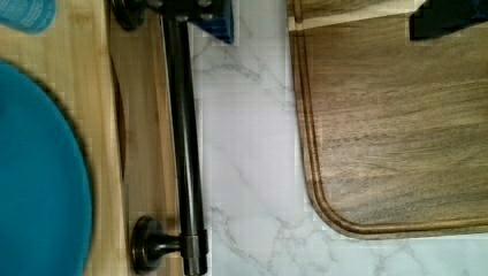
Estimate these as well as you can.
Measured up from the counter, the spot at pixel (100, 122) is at five inches.
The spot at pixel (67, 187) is six inches above the counter.
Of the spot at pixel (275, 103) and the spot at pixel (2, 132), the spot at pixel (2, 132) is higher.
